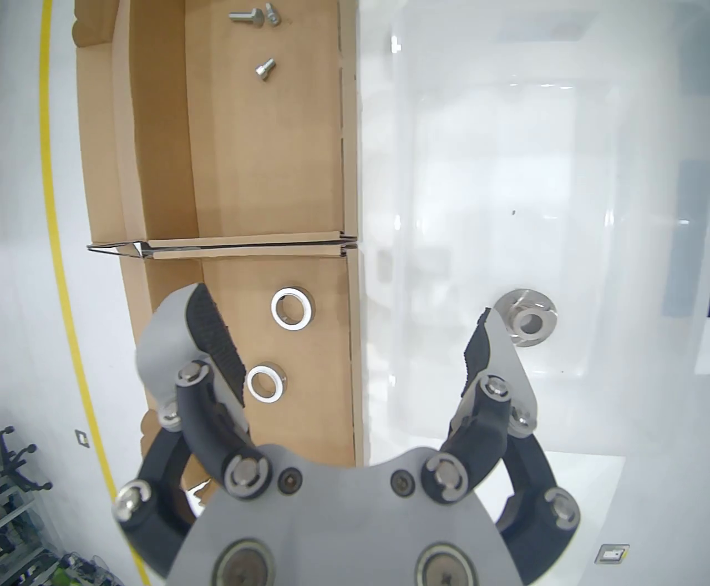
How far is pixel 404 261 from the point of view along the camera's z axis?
0.892 feet

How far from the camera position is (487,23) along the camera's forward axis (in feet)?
0.704

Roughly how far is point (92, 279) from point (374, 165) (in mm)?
1770

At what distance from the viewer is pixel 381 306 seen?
28.7 cm

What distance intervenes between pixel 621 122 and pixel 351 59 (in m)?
0.240

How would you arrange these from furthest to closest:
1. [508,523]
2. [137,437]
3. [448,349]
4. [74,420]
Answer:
[74,420] > [137,437] > [448,349] > [508,523]

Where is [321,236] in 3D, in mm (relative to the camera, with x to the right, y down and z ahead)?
(-19, -49, 218)

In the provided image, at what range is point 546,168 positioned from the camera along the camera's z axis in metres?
0.226

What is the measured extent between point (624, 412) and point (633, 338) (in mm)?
79

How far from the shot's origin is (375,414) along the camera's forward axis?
31.3cm

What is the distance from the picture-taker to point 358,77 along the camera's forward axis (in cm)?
25.0

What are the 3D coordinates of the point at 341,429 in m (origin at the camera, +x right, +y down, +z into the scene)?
(-0.005, 0.164, 0.323)

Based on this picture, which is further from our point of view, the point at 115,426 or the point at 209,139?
the point at 115,426

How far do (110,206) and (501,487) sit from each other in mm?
673

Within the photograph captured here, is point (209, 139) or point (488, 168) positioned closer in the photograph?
point (488, 168)

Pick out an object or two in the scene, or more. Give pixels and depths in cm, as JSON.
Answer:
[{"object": "flanged metal bushing", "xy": [526, 318], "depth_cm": 23.4}]

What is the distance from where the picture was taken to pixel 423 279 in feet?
0.887

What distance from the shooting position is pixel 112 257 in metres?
1.298
